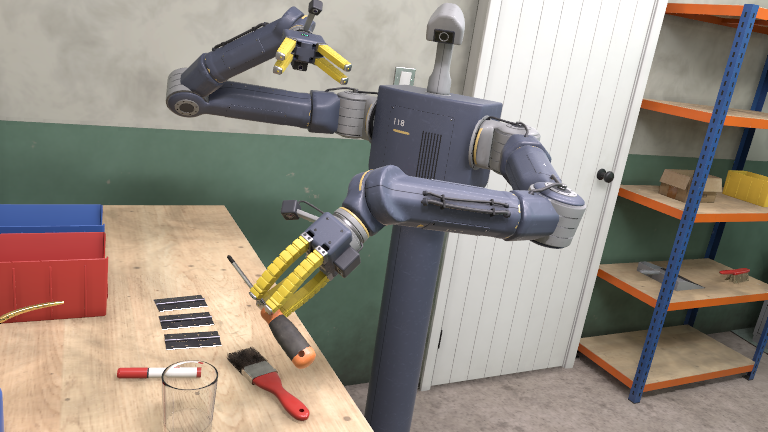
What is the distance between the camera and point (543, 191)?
3.448 feet

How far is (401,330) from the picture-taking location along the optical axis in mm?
1738

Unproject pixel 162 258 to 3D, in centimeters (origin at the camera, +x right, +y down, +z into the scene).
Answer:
(-54.8, 10.5, 150.7)

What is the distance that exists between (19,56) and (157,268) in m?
0.86

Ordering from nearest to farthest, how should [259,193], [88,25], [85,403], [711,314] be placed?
[85,403]
[88,25]
[259,193]
[711,314]

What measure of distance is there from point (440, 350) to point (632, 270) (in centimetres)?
112.8

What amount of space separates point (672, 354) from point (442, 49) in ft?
8.02

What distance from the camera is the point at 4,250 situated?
1216mm

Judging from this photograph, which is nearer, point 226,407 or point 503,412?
point 226,407

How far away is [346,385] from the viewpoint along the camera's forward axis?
2.69 m

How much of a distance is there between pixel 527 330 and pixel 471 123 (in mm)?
1682

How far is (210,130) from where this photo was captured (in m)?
2.08

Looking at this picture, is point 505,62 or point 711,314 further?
point 711,314

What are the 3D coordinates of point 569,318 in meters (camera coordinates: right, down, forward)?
(0.919, 0.508, 3.018)

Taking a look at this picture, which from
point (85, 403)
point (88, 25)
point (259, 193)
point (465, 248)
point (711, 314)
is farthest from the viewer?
point (711, 314)

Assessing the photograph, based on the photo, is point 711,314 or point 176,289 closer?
point 176,289

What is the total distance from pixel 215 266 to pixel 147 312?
11.10 inches

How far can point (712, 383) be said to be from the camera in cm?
317.3

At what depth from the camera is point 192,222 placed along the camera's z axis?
5.849 feet

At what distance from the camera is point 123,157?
1988mm

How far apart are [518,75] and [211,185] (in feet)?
4.13

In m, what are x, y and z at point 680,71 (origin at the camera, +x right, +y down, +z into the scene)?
(1.433, -0.698, 2.943)

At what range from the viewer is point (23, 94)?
1.81 m
